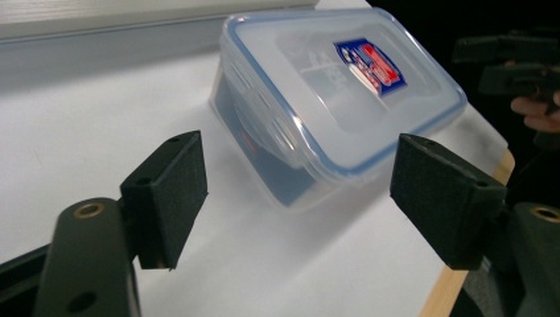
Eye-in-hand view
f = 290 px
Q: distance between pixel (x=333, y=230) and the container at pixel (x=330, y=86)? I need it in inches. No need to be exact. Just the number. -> 4
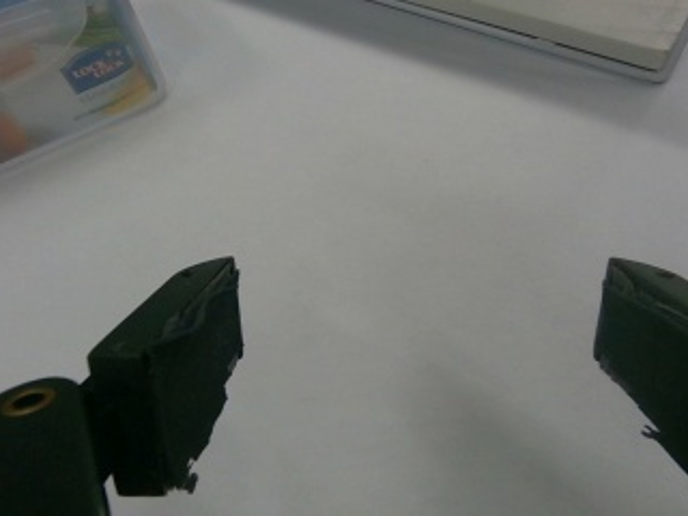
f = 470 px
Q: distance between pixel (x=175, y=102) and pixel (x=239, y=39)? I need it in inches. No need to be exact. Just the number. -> 2
